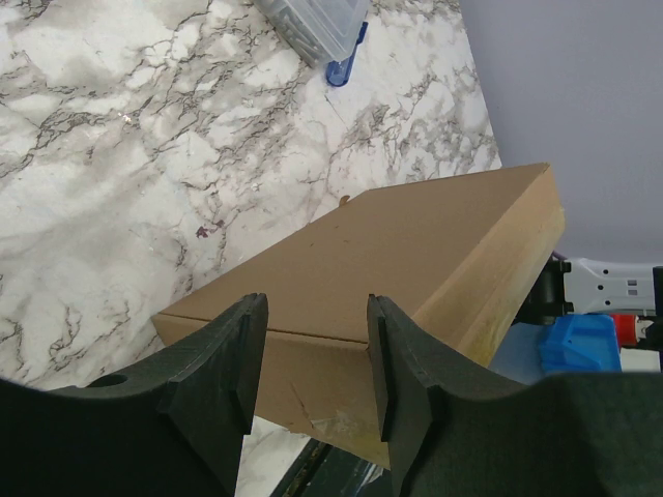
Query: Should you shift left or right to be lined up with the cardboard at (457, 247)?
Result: Right
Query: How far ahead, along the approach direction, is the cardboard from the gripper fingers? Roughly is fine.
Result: 60 mm
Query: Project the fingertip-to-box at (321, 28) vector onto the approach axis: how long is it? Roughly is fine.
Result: 286 mm
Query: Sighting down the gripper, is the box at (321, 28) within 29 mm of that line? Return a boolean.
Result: True
